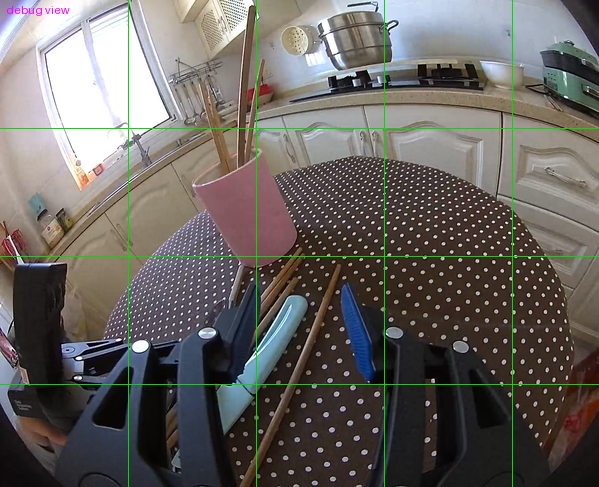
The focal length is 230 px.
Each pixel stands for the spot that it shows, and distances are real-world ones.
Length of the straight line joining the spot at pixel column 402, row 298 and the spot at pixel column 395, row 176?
0.204 m

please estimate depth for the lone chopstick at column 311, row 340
0.160 m

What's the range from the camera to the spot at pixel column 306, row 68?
1.248 m

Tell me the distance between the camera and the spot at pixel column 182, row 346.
0.066 m

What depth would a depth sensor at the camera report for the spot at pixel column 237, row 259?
0.276 m

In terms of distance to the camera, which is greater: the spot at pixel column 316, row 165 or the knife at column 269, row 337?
The spot at pixel column 316, row 165

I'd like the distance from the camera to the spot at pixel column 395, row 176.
0.309 m

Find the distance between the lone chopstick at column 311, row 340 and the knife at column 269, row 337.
0.035 m

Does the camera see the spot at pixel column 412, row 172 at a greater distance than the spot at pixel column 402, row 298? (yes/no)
Yes

